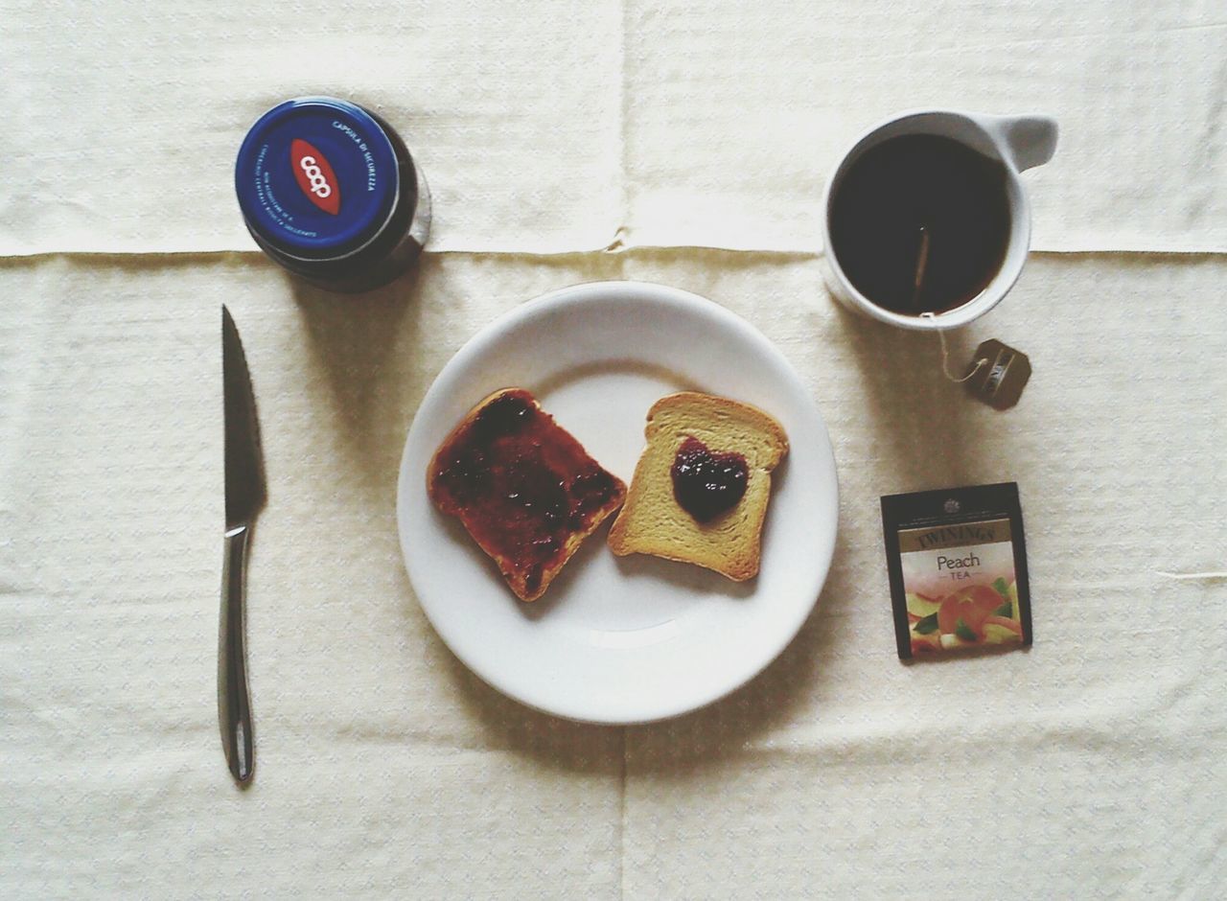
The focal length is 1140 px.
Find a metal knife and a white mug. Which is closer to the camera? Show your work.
Metal knife: pixel (236, 555), depth ≈ 51.9 cm
White mug: pixel (982, 139), depth ≈ 47.0 cm
Compare the depths: 47.0 < 51.9
Closer to the camera: white mug
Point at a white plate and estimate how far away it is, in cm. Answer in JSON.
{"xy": [599, 591], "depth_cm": 51.9}
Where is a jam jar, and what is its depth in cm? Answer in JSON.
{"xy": [333, 193], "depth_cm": 46.4}
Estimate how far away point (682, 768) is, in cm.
52.4
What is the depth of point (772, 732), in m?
0.525
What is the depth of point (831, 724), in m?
0.525
